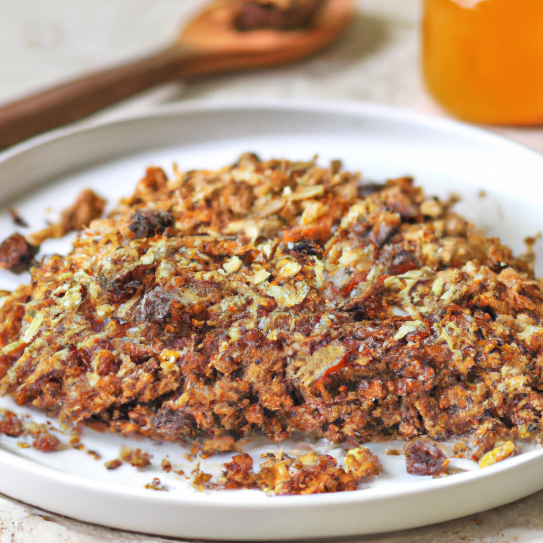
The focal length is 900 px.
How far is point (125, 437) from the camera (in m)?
0.285
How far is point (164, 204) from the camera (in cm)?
32.0
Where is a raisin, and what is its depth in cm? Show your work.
Pixel: (150, 222)
Edges: (128, 227), (173, 219)
Span in pixels = √((173 − 128)² + (227 − 219)²) = 46 px
Real span ≈ 1.6 cm
Distance from the camera = focal length × real span / span in pixels = 900 × 1.6 / 46 = 31.3 cm
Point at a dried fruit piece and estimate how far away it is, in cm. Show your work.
Pixel: (425, 457)
Edges: (404, 446), (447, 470)
Span in pixels = √((447 − 404)² + (470 − 446)²) = 49 px
Real span ≈ 1.5 cm
Distance from the camera = focal length × real span / span in pixels = 900 × 1.5 / 49 = 27.6 cm
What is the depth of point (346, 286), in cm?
28.8
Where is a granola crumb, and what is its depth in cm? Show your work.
Pixel: (135, 457)
Edges: (119, 452), (150, 462)
Span in pixels = √((150 − 119)² + (462 − 452)²) = 33 px
Real span ≈ 1.0 cm
Distance from the camera = focal length × real span / span in pixels = 900 × 1.0 / 33 = 27.3 cm
